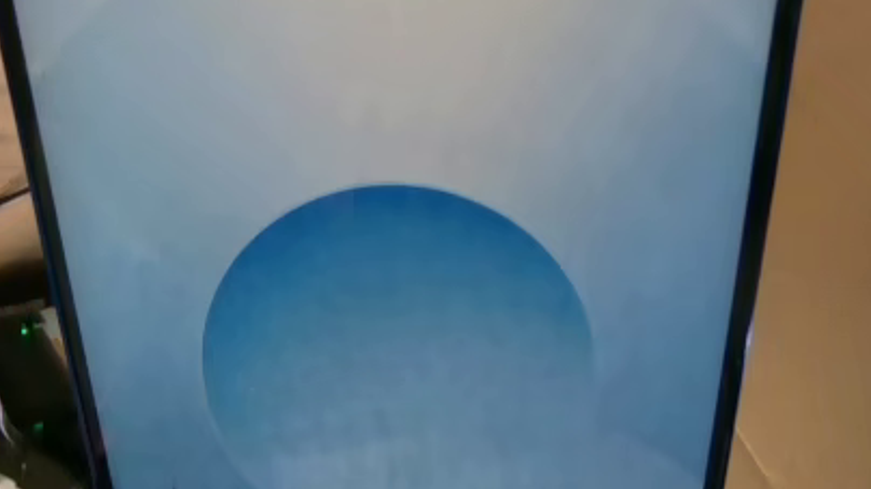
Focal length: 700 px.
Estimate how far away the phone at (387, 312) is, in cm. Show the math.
Actual size ≈ 7.4 cm
Opposite edges: (61, 312), (749, 312)
Size in the image = 749 - 61 = 688 px
Distance = focal length · actual size / size in the image = 700 · 7.4 / 688 = 7.5 cm
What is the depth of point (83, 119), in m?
0.070
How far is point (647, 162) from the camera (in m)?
0.068
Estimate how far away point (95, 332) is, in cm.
7.8
